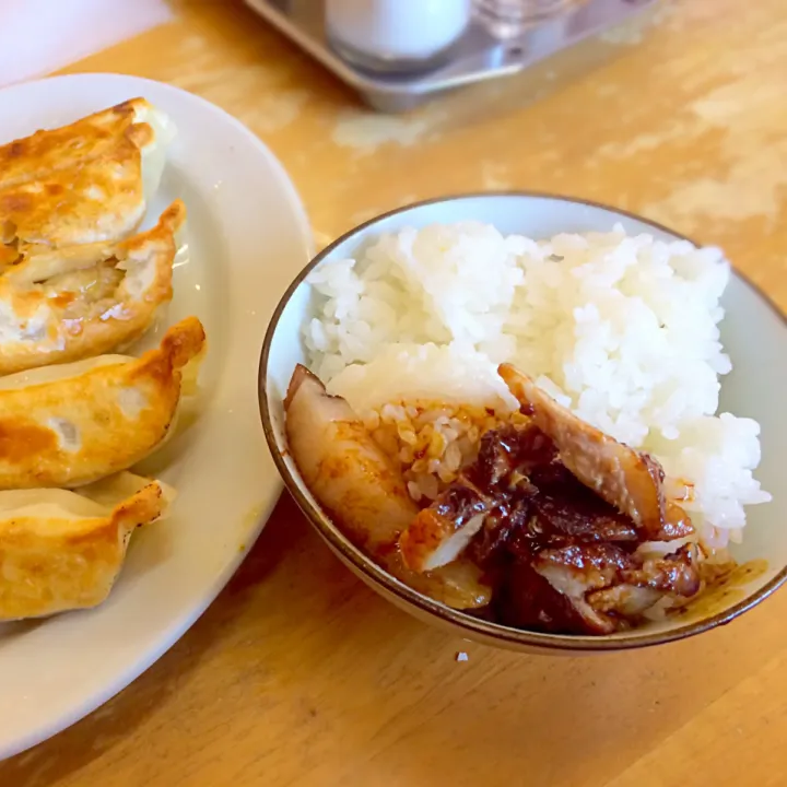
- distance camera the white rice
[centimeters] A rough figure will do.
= 28
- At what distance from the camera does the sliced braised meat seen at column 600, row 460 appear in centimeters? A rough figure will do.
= 23
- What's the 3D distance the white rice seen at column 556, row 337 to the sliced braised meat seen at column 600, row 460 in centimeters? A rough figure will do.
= 6
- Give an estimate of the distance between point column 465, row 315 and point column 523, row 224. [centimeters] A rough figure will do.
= 3
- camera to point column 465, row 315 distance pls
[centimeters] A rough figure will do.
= 29
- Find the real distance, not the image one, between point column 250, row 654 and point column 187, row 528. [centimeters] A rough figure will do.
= 3
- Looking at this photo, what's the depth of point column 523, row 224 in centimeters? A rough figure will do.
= 30
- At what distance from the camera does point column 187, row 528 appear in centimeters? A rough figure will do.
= 28
